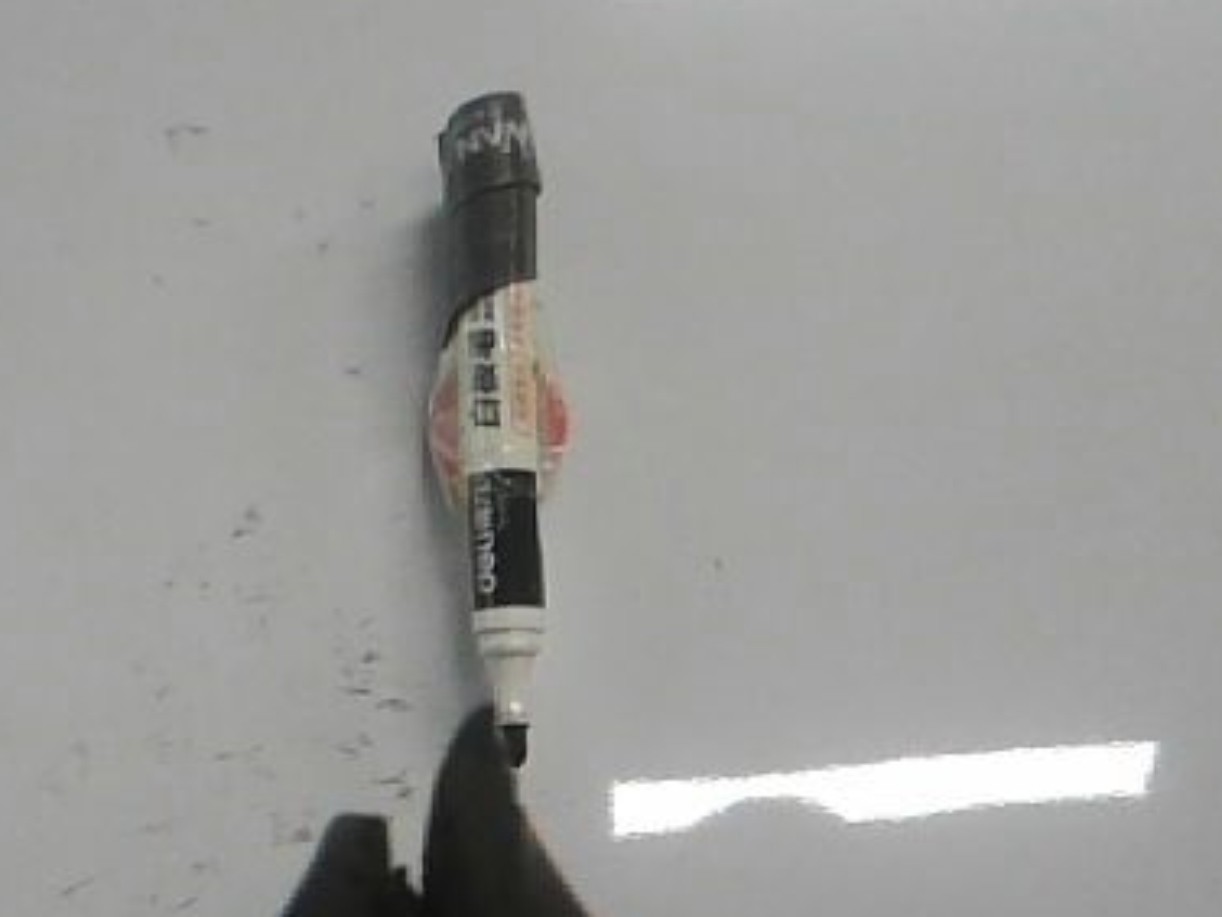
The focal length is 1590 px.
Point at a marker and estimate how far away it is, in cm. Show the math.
Location: (492, 424)
Opposite edges: (497, 92), (497, 726)
Size in the image = 726 - 92 = 634 px
Real size ≈ 13.1 cm
Depth = focal length * real size / size in the image = 1590 * 13.1 / 634 = 32.9 cm
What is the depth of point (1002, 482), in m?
0.341
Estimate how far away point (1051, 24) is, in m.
0.361
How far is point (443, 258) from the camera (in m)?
0.356
